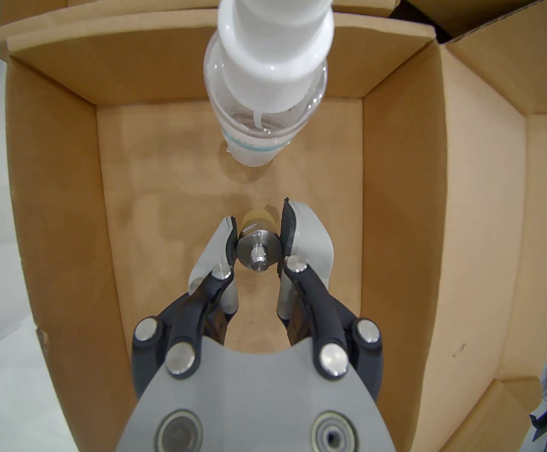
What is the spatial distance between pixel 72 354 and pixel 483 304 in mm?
294

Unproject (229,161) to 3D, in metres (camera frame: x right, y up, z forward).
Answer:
(-0.030, 0.045, 0.158)

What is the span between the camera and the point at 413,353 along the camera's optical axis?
0.131m

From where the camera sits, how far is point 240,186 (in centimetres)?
16.1

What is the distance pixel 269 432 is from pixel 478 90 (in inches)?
7.91

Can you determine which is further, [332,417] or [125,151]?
[125,151]

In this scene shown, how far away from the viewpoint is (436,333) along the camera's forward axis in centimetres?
11.8

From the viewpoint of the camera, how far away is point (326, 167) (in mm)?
164

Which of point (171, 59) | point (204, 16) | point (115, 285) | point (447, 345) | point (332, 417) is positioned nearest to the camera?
point (332, 417)

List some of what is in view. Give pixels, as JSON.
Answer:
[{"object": "clear bottle", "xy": [267, 82]}]

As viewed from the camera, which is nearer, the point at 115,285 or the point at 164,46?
the point at 164,46

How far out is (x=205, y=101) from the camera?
151 mm

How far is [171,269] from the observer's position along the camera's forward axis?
0.164 m

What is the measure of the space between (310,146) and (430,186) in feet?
0.283

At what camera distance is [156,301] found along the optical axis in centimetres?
16.5

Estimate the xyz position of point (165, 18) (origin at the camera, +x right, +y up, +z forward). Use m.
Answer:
(-0.045, 0.089, 0.084)

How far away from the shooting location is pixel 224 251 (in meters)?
0.102

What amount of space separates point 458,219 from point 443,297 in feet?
0.153
